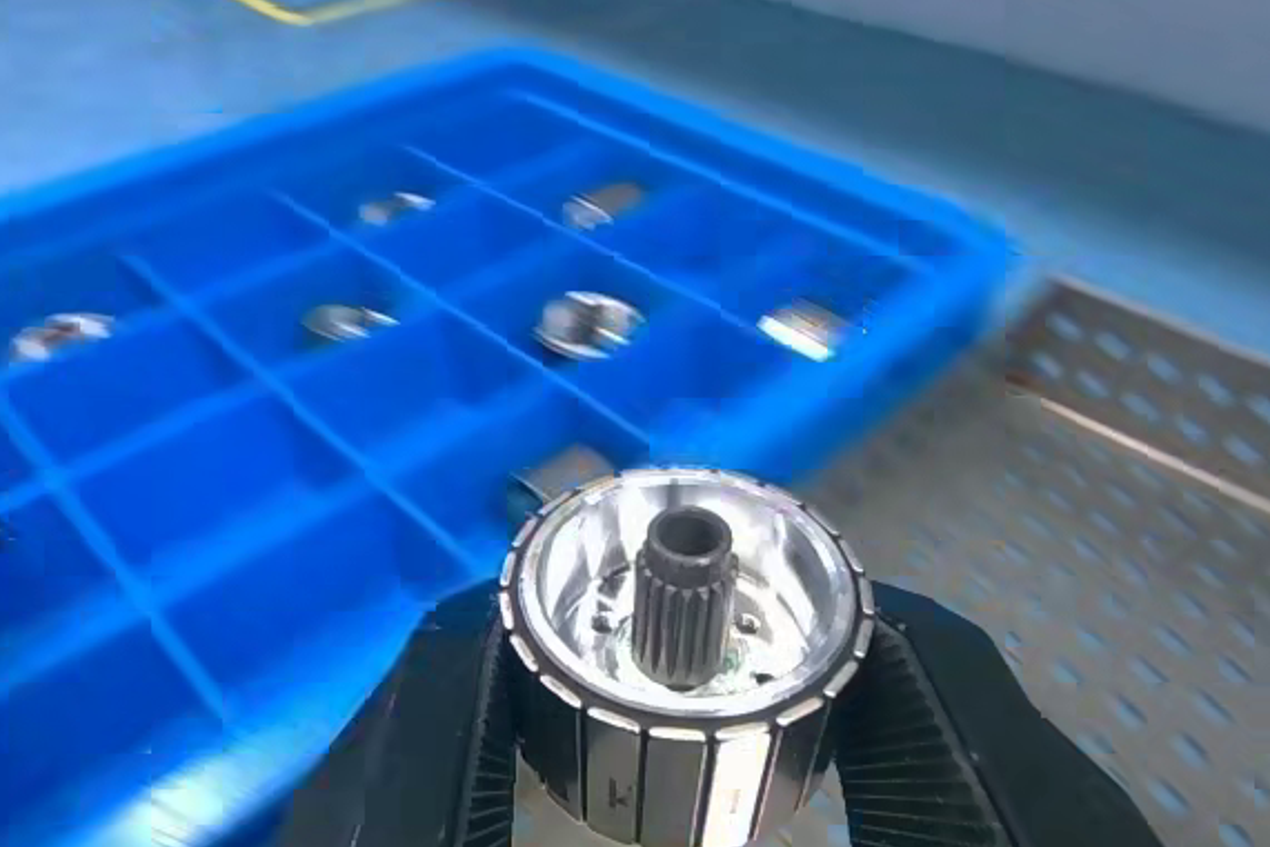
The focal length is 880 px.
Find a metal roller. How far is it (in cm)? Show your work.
Pixel: (683, 659)
Opposite edges: (514, 660), (859, 660)
Size in pixels = 859 - 514 = 345 px
Actual size ~ 3.1 cm
Distance from the camera = focal length * actual size / size in pixels = 880 * 3.1 / 345 = 7.9 cm
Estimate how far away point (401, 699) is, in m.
0.072
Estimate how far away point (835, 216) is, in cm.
29.0
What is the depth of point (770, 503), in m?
0.092
